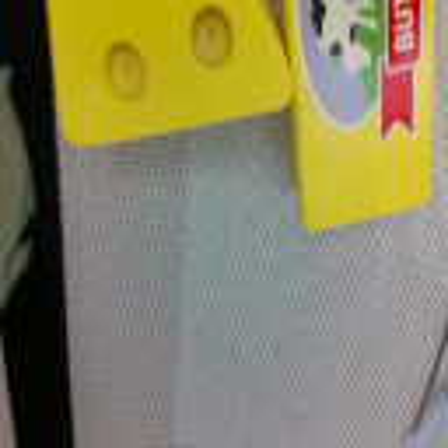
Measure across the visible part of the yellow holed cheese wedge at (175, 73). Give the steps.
Physical size ≈ 4.6 cm
Endpoints: (54, 73), (288, 73)
Apparent size = 288 − 54 = 234 px
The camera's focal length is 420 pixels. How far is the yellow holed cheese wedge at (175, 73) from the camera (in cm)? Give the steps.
Distance from the camera = focal length × physical size / apparent size = 420 × 4.6 / 234 = 8.3 cm
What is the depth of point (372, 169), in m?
0.107
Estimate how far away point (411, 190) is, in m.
0.109
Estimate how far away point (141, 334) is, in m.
0.140
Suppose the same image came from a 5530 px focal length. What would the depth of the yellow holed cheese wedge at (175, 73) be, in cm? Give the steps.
Distance from the camera = focal length × physical size / apparent size = 5530 × 4.6 / 234 = 108.7 cm
